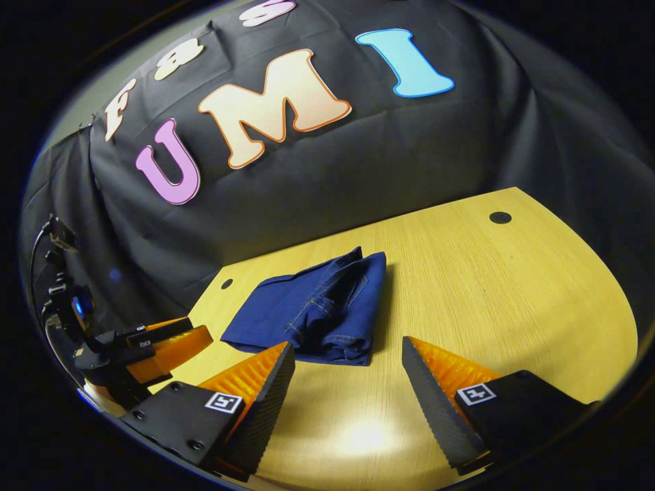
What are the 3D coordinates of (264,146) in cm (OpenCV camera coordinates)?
(-17.6, -30.5, 52.3)

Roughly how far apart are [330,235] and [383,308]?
0.373 metres

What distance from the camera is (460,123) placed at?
40.0 centimetres

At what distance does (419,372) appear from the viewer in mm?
93

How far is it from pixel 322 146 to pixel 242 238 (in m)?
0.444

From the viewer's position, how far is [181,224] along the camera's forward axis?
28.04 inches

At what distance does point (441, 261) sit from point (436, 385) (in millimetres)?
373

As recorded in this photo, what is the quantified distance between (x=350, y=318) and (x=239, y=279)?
1.783ft

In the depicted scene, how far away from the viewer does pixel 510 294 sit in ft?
0.847

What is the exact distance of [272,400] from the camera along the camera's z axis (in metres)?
0.082

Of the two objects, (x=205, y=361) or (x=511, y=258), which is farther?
(x=205, y=361)

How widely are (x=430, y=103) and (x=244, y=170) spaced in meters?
0.544

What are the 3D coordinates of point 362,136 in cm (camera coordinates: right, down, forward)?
(8.1, -30.9, 47.7)

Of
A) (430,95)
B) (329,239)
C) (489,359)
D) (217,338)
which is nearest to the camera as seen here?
(489,359)

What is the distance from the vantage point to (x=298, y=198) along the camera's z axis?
611 mm

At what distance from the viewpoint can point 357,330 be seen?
0.914ft

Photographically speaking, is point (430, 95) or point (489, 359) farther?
point (430, 95)

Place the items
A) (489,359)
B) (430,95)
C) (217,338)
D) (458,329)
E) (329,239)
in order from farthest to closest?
(329,239), (217,338), (430,95), (458,329), (489,359)

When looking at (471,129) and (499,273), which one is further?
(471,129)

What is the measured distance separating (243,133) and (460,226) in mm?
632

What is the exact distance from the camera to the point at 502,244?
1.146ft

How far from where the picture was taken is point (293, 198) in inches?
24.05

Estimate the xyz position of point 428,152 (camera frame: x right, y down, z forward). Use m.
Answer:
(0.251, -0.274, 0.472)
